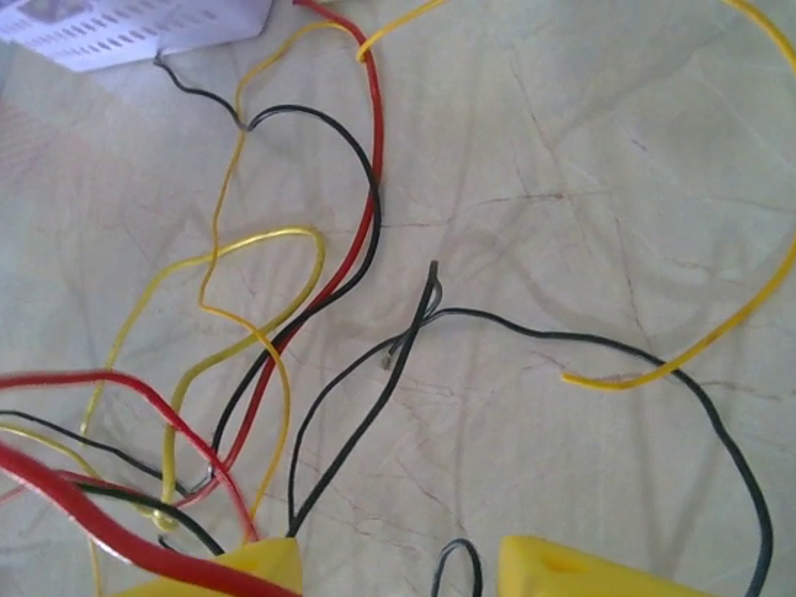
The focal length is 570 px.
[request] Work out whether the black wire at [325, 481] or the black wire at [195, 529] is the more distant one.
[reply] black wire at [195, 529]
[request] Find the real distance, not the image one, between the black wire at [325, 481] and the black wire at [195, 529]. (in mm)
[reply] 67
